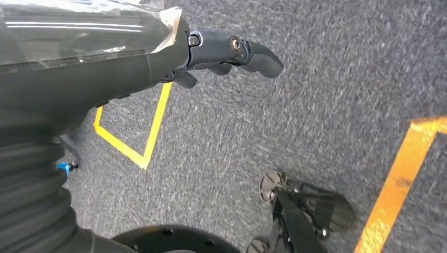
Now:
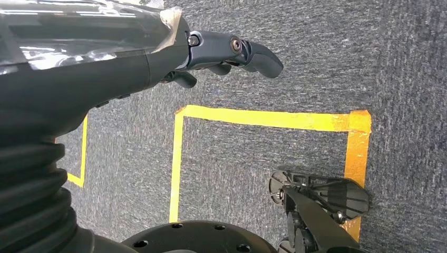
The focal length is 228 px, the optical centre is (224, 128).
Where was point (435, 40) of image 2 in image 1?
out of view
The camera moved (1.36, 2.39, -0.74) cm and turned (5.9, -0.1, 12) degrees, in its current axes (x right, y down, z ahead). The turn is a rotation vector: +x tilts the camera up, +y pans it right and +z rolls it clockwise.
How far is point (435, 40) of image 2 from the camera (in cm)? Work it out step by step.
Same point in image 1: out of view, so can't triangulate
Depth ≈ 34.4 cm
